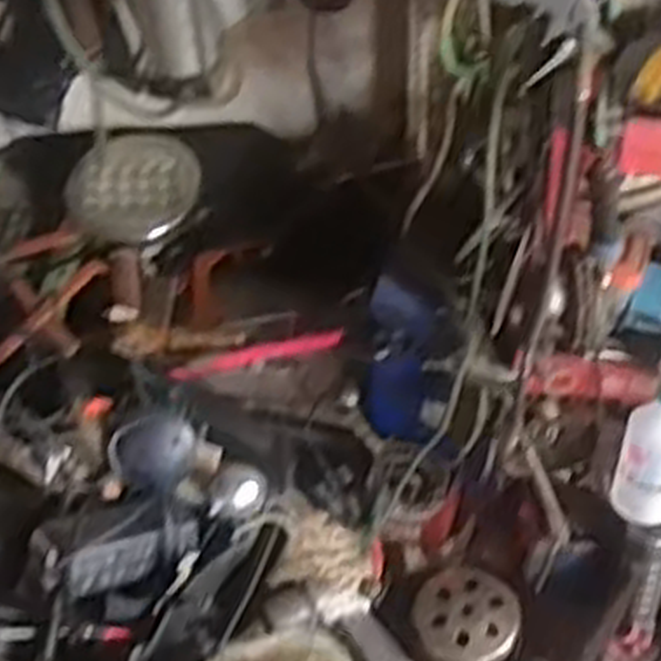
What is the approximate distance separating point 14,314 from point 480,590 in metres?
0.678

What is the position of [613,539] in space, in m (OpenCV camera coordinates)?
(0.329, 0.244, 1.351)

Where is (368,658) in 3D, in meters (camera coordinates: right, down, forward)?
(0.047, 0.394, 1.407)

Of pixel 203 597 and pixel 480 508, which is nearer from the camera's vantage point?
pixel 203 597

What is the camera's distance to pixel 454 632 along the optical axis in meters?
1.372

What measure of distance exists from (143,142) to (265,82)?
17.8 cm

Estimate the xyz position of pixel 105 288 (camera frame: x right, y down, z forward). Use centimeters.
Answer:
(-27.7, -5.1, 148.4)

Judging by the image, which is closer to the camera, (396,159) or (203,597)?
(203,597)

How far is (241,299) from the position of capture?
1622 millimetres

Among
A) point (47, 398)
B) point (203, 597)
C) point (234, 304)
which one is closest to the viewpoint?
point (203, 597)

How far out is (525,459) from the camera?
1243 millimetres

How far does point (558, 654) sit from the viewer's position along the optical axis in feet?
4.465

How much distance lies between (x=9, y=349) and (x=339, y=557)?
0.476m

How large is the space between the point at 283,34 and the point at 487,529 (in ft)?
2.205

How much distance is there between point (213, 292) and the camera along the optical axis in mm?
1599

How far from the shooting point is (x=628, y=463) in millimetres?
1233

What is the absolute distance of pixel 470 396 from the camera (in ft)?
4.039

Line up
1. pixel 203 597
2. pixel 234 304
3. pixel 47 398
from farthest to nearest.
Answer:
pixel 234 304 > pixel 47 398 > pixel 203 597

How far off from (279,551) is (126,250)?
1.406 ft

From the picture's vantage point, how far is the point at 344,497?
1.456 meters

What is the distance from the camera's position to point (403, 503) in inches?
54.75

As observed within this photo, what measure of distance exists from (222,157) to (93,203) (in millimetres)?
176
